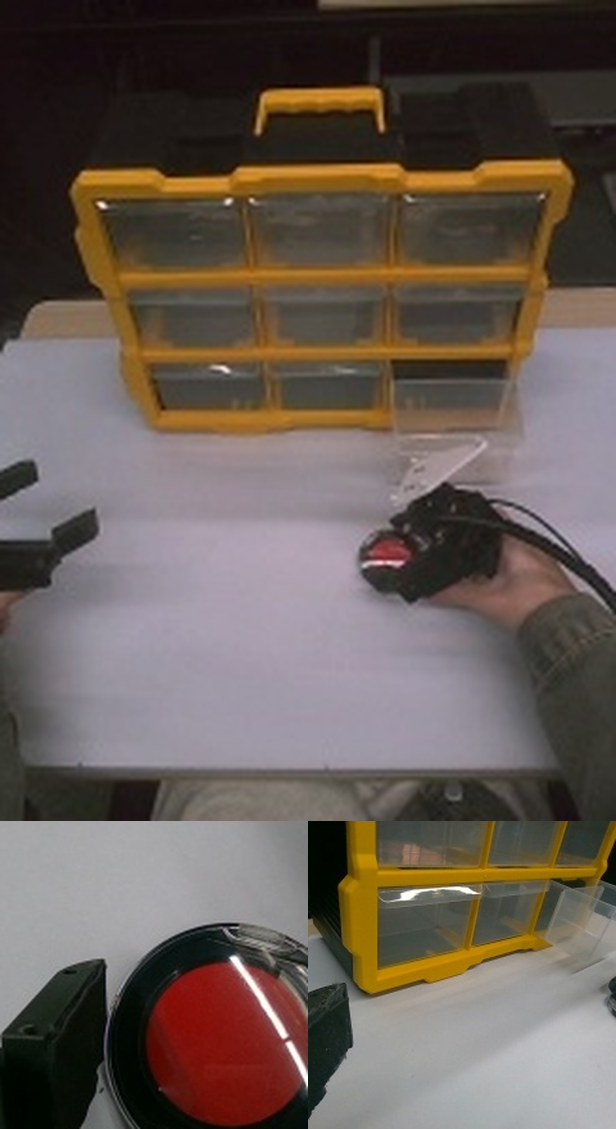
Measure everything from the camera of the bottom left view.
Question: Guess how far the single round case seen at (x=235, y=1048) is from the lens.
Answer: 99 mm or so.

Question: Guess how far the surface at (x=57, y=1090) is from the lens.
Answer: 68 mm or so.

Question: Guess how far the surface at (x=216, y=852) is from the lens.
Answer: 130 mm or so.

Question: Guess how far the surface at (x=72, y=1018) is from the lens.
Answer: 74 mm or so.

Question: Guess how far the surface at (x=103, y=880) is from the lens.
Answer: 132 mm or so.

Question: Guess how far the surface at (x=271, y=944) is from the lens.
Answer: 101 mm or so.

